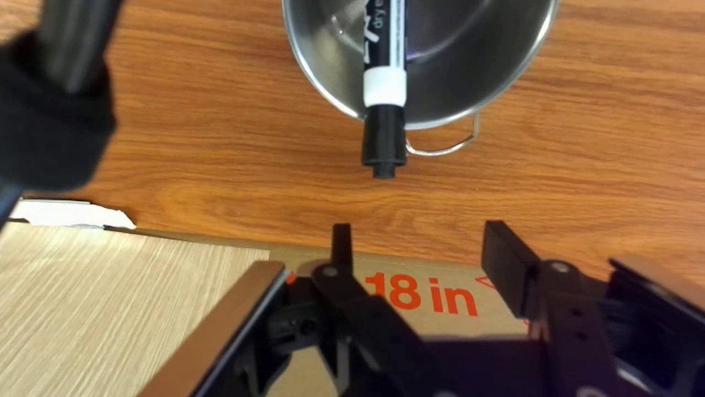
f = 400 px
pot visible? Answer yes or no. Answer: Yes.
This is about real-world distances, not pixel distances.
What is the Euclidean distance between the spot at <407, 119> and the spot at <195, 147>? Answer: 0.158 m.
camera to the spot at <80, 380> distance pls Answer: 0.233 m.
